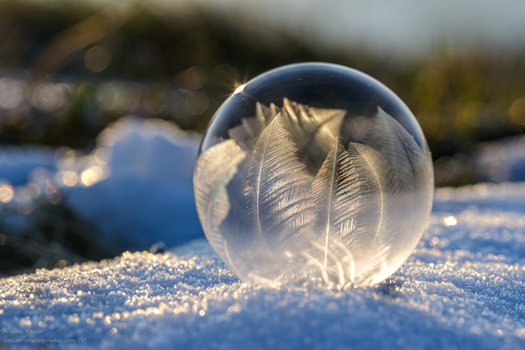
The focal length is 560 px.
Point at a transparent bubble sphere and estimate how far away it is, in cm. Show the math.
Location: (313, 178)
Endpoints: (193, 176), (433, 182)
Apparent size = sqrt((433 - 193)**2 + (182 - 176)**2) = 240 px
Real size ~ 5.0 cm
Depth = focal length * real size / apparent size = 560 * 5.0 / 240 = 11.7 cm
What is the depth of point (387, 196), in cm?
11.6
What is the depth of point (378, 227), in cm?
11.7
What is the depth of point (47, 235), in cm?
17.0
